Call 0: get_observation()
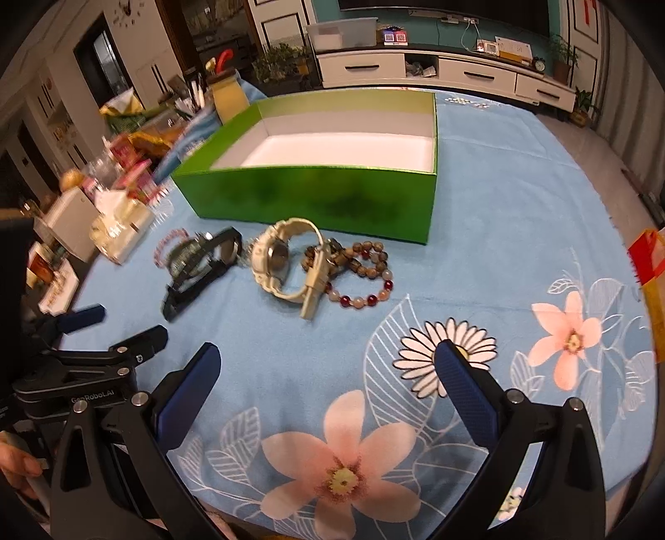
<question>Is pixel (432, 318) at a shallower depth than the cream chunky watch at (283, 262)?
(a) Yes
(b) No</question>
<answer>a</answer>
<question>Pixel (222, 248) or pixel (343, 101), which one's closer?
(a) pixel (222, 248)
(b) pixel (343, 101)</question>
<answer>a</answer>
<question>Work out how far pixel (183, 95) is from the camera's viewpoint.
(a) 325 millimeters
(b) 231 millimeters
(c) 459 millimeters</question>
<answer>c</answer>
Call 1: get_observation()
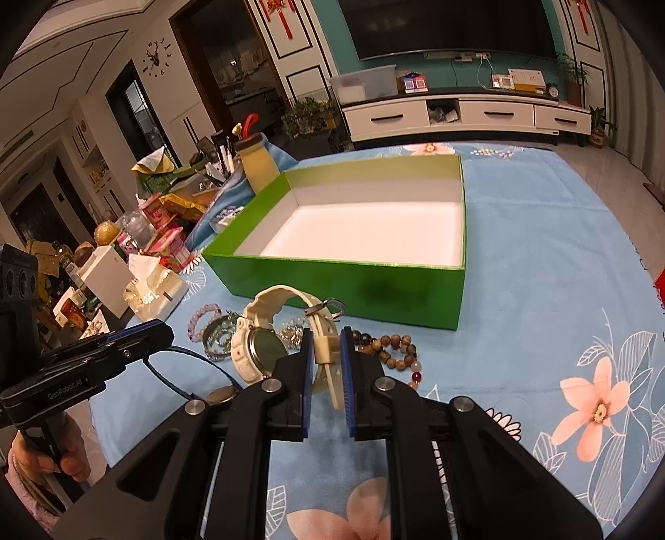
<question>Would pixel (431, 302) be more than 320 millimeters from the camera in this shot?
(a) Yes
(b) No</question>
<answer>b</answer>
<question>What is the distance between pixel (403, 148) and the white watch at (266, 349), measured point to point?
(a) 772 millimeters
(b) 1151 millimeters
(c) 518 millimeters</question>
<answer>c</answer>
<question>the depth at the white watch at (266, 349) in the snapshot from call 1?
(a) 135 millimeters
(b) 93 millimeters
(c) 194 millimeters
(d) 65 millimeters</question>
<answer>a</answer>
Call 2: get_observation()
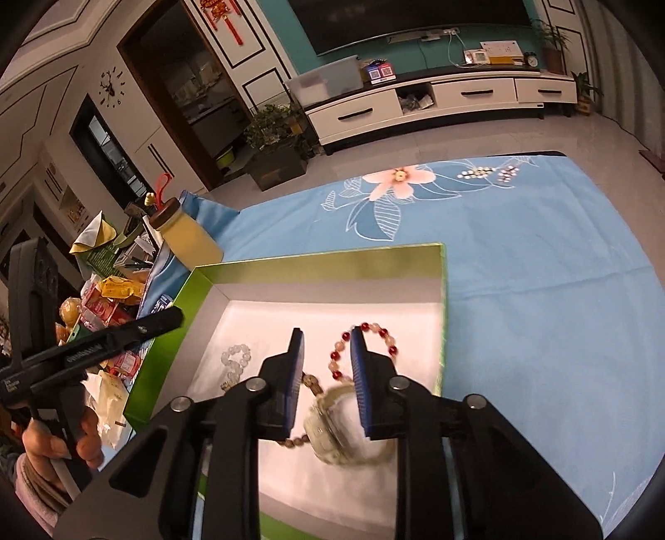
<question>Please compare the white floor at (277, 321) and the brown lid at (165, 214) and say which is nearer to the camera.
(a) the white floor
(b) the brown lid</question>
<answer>a</answer>
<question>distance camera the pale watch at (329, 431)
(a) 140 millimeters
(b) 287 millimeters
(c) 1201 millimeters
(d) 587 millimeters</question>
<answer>a</answer>
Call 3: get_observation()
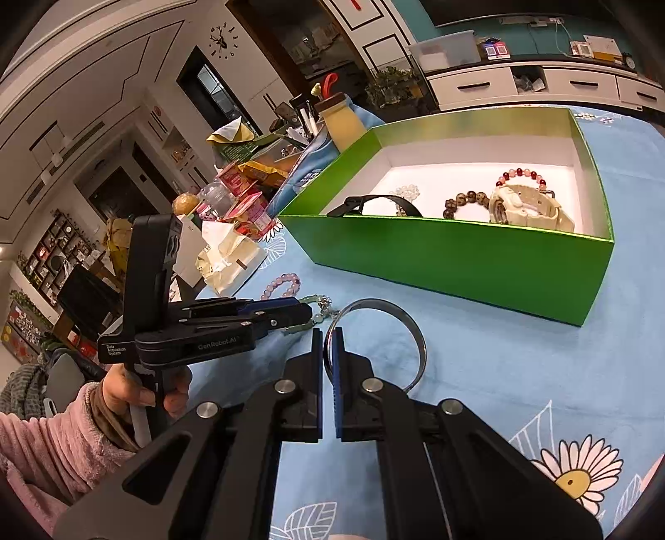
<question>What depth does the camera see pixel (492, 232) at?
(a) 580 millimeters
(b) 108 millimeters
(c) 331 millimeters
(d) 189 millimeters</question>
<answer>b</answer>
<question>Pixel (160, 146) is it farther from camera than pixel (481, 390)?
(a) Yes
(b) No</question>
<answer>a</answer>
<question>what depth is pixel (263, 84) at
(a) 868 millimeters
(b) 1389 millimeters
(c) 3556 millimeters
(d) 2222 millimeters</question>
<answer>d</answer>
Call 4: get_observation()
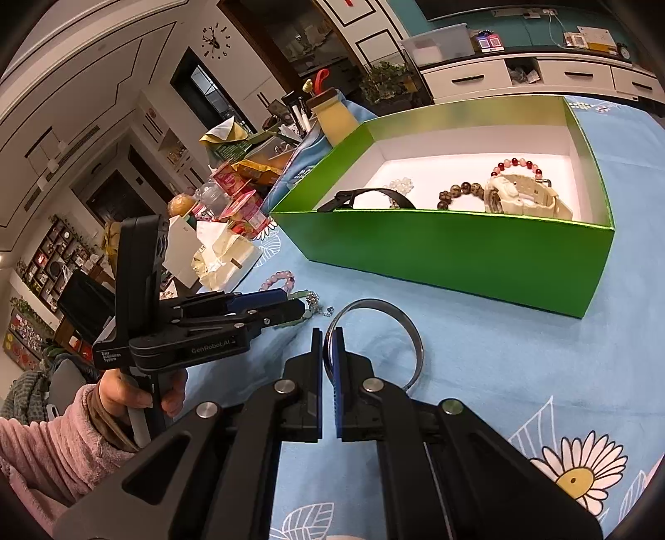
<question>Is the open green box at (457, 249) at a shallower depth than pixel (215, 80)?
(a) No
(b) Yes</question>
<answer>b</answer>
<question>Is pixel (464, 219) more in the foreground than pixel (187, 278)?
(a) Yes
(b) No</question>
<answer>a</answer>
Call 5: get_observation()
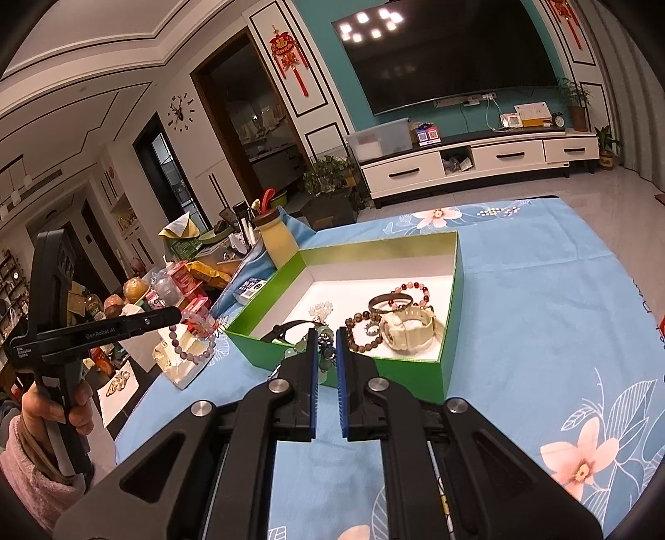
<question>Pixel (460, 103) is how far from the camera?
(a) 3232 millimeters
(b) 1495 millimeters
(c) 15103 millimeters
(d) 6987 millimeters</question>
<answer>b</answer>
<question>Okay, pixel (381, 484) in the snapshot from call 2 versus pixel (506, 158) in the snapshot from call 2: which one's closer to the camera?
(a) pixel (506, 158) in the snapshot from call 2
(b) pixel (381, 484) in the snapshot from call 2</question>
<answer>b</answer>
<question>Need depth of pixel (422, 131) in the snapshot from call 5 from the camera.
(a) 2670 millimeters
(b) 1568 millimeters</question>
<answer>b</answer>
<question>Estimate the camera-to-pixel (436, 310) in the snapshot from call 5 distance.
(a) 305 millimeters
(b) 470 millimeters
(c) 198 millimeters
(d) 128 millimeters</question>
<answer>a</answer>
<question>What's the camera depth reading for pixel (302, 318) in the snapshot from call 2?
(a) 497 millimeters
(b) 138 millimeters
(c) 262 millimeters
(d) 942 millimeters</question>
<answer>c</answer>
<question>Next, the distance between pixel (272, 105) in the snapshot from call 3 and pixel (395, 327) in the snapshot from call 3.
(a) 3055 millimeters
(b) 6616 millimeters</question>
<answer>a</answer>
